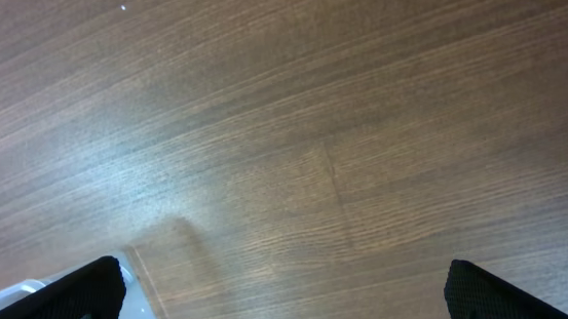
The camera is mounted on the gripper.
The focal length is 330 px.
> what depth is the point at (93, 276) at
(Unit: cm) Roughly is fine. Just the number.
8
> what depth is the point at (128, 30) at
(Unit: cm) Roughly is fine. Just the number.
30
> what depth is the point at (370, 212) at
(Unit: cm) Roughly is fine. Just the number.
28
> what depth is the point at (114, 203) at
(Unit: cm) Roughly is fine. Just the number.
32
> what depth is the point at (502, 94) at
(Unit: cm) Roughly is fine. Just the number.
25
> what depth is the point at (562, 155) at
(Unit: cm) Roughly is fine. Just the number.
25
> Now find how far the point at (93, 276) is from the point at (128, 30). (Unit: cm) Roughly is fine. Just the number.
28
